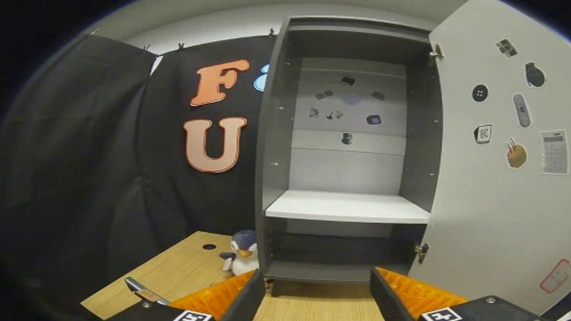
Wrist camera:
[request] Can you tell me whether the spot at pixel (224, 60) or the grey cabinet at (348, 162) is closer to the camera?
a. the spot at pixel (224, 60)
b. the grey cabinet at (348, 162)
[reply] b. the grey cabinet at (348, 162)
[request] What is the distance between the camera and the spot at pixel (403, 144)?
a. 34.0 centimeters
b. 140.9 centimeters
c. 69.2 centimeters
[reply] c. 69.2 centimeters
[request] Does the spot at pixel (428, 85) fall at a range of less than 27 centimeters from the camera?
a. No
b. Yes
[reply] a. No
[request] How far is the spot at pixel (405, 317) from me, looking through this camera?
a. 1.2 centimeters
b. 6.1 centimeters
c. 3.6 centimeters
d. 2.1 centimeters
[reply] b. 6.1 centimeters
[request] How far from the camera would you say the spot at pixel (239, 169) is?
a. 543.6 centimeters
b. 169.6 centimeters
c. 303.7 centimeters
d. 94.7 centimeters
[reply] d. 94.7 centimeters
